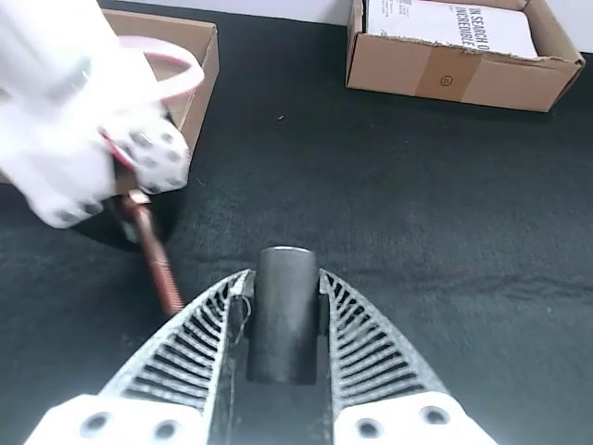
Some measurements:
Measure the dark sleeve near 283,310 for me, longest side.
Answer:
3.9 cm
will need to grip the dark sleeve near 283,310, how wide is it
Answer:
2.0 cm
